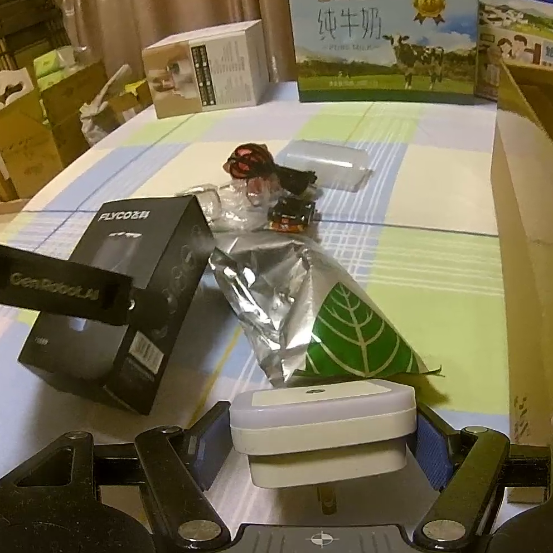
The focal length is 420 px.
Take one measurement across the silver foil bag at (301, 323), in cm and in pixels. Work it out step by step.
Actual size ≈ 7.3 cm
Edges: (258, 360), (353, 280)
Size in pixels = √((353 − 258)² + (360 − 280)²) = 124 px
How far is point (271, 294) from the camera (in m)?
0.252
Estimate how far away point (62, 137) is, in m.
0.999
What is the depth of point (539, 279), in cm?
17.1
